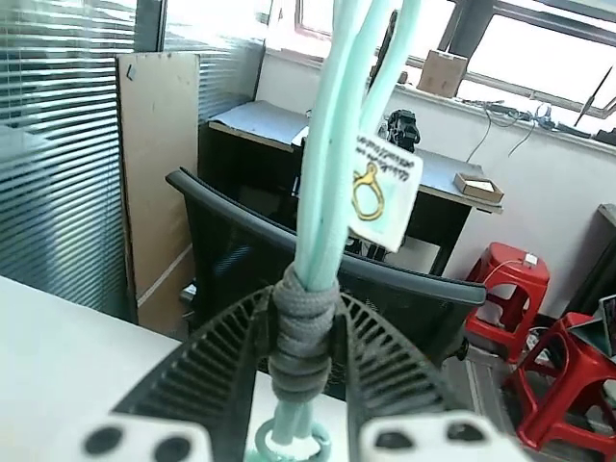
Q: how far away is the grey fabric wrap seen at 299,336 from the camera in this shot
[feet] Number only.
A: 0.4
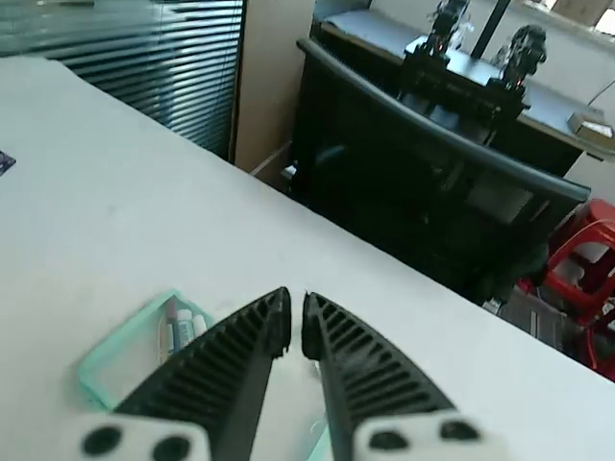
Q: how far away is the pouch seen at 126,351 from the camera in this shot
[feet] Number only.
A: 1.3
